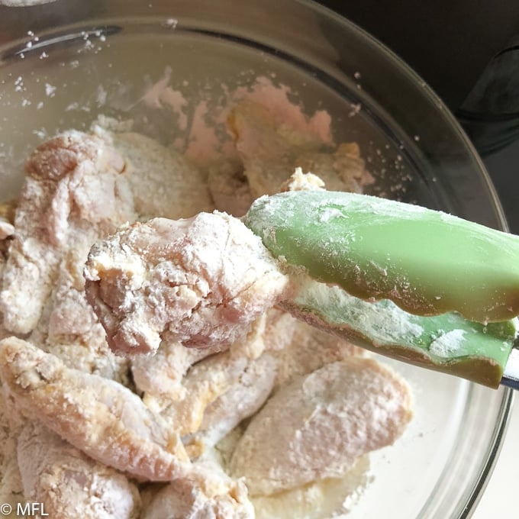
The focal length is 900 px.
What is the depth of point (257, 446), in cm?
36.1
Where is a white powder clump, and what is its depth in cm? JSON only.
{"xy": [447, 343], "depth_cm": 27.8}
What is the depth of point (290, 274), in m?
0.28
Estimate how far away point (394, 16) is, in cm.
36.2
